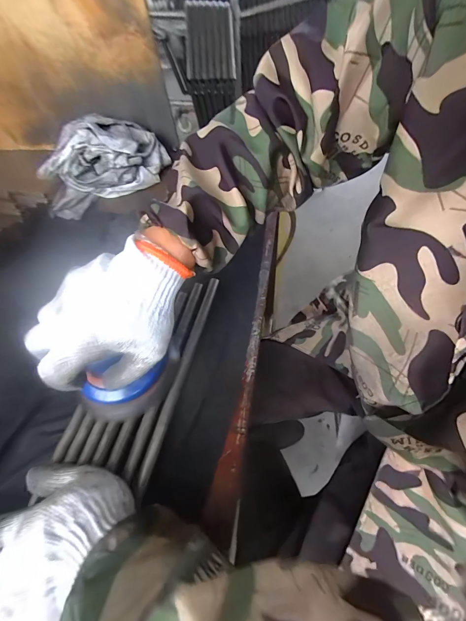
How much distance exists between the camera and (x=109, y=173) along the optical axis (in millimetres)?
509

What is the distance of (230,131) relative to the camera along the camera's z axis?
253mm

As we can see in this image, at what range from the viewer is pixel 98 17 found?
1.470 feet

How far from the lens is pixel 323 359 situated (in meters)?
0.398

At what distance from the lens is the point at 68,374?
0.745 ft

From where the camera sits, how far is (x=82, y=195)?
543 mm

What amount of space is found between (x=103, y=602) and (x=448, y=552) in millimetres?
348

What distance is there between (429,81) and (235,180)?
14.9cm

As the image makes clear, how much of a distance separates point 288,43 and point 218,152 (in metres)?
0.111

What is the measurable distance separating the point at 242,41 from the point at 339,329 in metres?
1.737

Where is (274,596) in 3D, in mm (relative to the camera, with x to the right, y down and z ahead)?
(22, 149, 147)

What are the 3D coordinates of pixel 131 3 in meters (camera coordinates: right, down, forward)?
(-0.159, -0.482, 0.440)

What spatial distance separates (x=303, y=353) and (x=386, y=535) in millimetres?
229

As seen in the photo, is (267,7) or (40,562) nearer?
(40,562)

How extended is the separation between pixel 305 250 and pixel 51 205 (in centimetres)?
105.2

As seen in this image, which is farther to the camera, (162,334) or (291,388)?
(291,388)

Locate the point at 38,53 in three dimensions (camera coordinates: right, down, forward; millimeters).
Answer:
(-341, -450, 493)

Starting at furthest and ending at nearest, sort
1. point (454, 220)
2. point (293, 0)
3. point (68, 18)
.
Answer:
point (293, 0) → point (68, 18) → point (454, 220)

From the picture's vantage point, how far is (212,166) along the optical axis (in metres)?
0.256

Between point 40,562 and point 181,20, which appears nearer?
point 40,562

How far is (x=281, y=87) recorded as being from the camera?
0.250 m

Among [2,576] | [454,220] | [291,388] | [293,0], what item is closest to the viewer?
[454,220]

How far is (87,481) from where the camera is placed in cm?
23.7
